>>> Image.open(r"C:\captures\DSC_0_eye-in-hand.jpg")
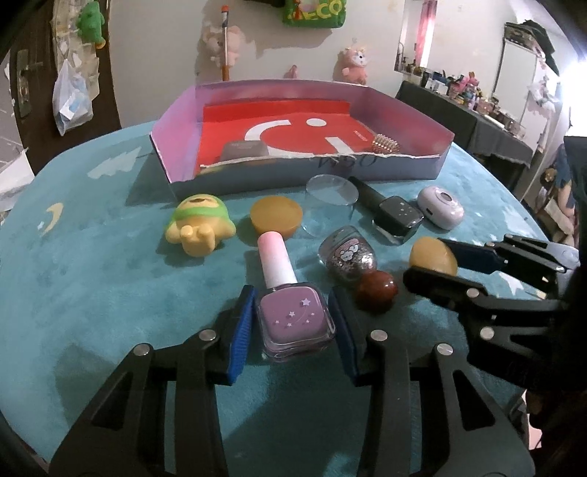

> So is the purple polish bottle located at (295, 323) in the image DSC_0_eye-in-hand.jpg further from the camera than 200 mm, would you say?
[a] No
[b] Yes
[a]
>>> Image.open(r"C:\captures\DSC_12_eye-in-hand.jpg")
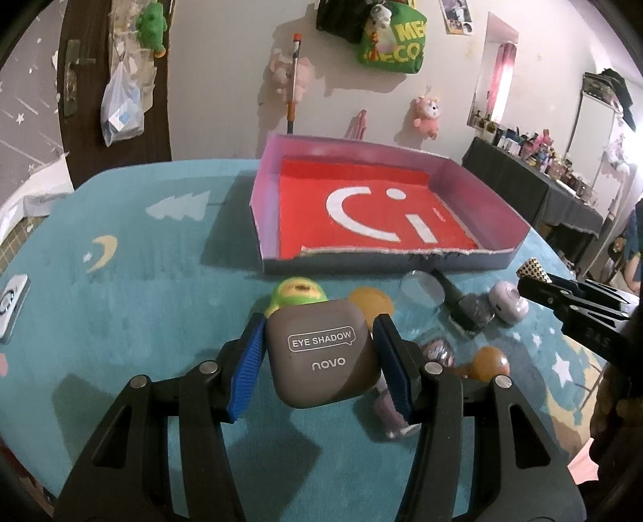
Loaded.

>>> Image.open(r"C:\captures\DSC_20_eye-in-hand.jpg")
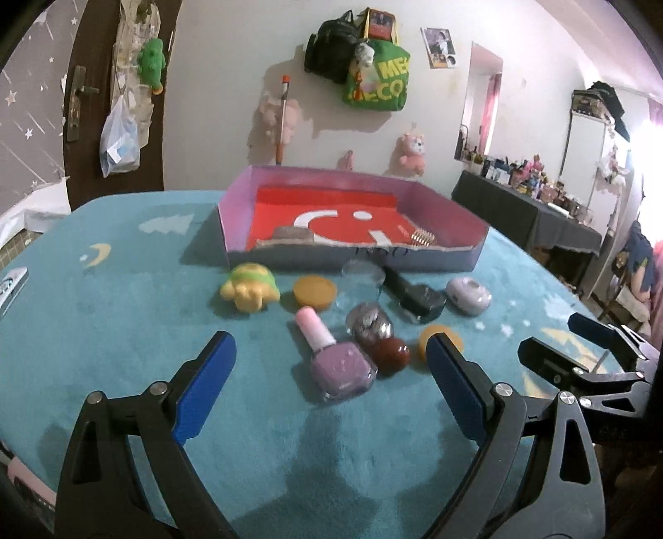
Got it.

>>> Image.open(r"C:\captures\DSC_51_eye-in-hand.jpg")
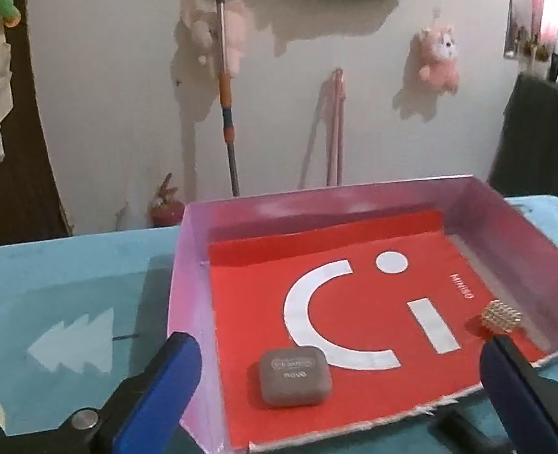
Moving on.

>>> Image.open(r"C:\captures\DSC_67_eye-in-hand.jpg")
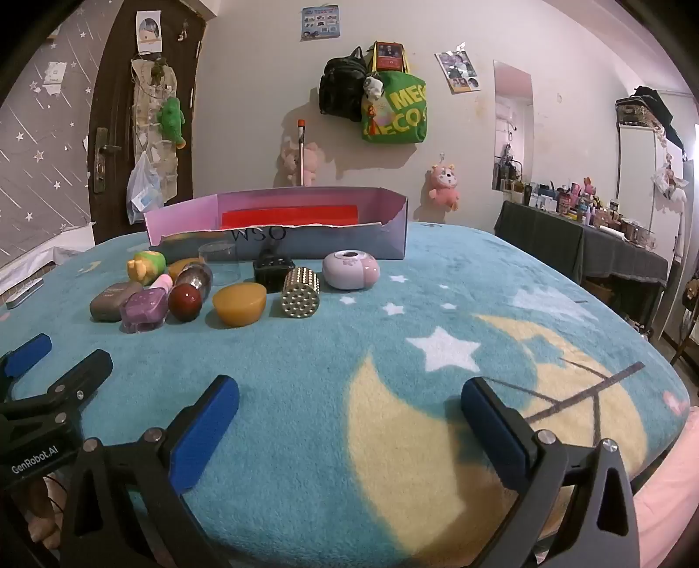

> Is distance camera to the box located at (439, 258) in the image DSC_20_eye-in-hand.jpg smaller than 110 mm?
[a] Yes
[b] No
[b]
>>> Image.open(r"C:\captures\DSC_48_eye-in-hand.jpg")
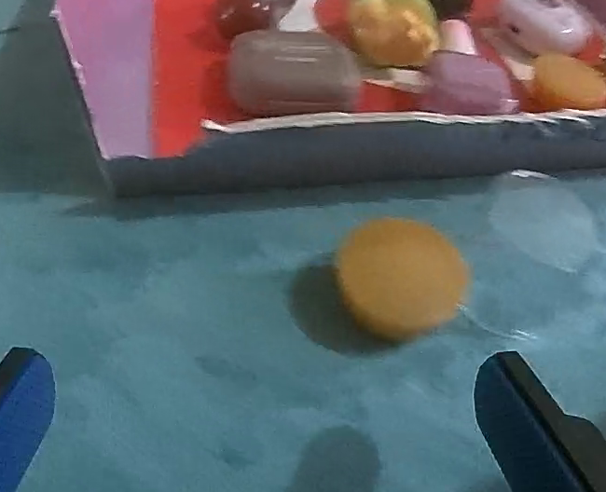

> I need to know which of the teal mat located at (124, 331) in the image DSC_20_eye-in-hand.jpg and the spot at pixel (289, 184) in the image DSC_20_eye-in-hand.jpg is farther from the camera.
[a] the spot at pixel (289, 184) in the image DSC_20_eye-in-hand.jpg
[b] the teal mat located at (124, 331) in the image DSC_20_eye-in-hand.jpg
[a]
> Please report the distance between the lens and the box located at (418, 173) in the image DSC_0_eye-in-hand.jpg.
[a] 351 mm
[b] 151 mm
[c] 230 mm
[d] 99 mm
[c]
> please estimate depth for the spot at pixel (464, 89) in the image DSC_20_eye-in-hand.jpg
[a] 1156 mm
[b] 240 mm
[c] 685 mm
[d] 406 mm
[a]
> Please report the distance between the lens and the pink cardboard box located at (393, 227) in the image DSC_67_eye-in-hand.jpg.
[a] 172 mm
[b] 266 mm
[b]
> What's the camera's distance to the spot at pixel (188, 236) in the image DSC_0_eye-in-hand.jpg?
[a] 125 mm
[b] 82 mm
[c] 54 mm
[a]
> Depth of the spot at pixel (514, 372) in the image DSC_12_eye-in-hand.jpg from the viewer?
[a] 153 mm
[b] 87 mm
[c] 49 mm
[a]
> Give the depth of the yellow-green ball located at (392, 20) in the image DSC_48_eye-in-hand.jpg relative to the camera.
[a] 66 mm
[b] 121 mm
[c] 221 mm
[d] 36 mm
[c]
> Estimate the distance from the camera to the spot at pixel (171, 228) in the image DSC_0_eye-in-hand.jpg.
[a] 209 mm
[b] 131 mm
[b]
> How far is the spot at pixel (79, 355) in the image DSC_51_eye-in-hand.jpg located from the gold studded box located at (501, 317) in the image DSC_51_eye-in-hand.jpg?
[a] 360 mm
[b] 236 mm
[a]
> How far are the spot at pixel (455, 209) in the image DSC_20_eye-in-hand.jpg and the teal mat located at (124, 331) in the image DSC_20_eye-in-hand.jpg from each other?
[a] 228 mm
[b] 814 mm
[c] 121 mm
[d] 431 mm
[d]
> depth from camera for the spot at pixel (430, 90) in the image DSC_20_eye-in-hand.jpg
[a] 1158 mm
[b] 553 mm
[a]
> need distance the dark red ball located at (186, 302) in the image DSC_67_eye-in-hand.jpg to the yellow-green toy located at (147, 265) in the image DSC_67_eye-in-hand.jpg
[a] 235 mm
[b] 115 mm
[b]
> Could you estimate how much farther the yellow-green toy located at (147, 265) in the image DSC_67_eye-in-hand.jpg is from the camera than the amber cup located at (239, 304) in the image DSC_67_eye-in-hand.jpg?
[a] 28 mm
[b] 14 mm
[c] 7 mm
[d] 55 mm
[d]
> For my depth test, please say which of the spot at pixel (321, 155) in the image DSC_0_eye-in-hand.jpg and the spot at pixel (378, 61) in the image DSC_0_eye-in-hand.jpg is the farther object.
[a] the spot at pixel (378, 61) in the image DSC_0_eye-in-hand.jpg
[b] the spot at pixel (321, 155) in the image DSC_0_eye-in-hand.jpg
[a]
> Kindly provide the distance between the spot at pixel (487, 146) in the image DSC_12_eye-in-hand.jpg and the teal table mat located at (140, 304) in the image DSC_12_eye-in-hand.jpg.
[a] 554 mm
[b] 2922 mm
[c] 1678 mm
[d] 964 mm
[c]
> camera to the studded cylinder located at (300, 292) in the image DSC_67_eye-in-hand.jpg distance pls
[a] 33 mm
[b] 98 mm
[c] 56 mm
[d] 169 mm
[d]
